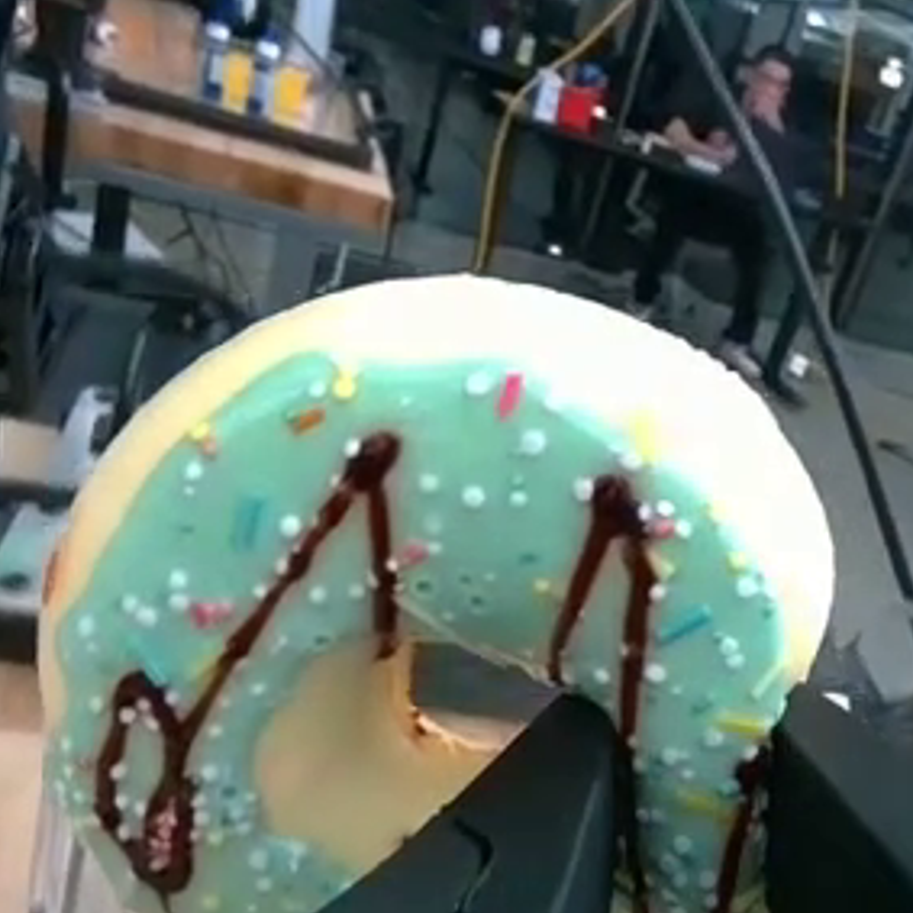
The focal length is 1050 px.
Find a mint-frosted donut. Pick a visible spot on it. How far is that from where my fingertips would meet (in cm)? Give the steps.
Where the fingertips would meet: at (707, 736), depth: about 10.9 cm
Mint-frosted donut: at (456, 462), depth: about 8.8 cm
Forward = object depth - fingertip depth = 8.8 - 10.9 = -2.1 cm
Right of the fingertips: about -2.3 cm
Down from the fingertips: about -2.6 cm
Total distance = sqrt(forward^2 + right^2 + down^2) = sqrt((-2.1)^2 + (-2.3)^2 + (-2.6)^2) = 4.1 cm
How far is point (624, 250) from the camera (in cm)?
433.6
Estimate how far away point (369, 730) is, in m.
0.10
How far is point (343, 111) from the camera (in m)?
1.55
